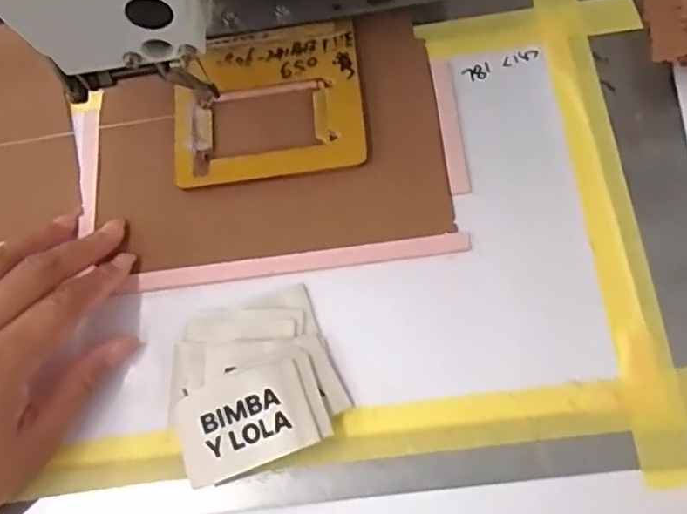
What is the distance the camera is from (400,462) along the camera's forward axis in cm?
27.8

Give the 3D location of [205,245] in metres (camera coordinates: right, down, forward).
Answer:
(-0.073, -0.006, 0.324)

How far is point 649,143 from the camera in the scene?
0.314m

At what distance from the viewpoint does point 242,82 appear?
355mm

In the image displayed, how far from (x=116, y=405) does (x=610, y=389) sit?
23.4 centimetres

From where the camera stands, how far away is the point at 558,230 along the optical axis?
1.009 feet

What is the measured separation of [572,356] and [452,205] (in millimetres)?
95

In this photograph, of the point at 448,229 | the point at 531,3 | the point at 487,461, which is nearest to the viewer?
the point at 487,461

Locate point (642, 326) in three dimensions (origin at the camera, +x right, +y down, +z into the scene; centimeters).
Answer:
(13.9, 3.2, 28.1)

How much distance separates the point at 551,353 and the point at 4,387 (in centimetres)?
24.2

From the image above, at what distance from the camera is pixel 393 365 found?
29.2 cm

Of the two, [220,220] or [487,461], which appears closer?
[487,461]

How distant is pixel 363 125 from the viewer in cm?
33.3

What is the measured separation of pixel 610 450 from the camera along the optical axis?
0.267 m

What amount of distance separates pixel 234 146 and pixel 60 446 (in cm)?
17.7

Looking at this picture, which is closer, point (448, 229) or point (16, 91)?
point (448, 229)

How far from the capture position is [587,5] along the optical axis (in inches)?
13.68

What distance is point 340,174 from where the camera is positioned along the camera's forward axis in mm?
329

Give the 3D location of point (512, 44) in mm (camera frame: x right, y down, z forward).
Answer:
(96, -120, 347)

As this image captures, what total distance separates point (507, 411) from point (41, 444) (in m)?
0.215

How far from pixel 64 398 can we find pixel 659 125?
32.7 cm

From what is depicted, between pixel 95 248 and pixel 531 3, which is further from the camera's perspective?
pixel 531 3

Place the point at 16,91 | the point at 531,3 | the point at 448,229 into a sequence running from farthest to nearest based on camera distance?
1. the point at 16,91
2. the point at 531,3
3. the point at 448,229
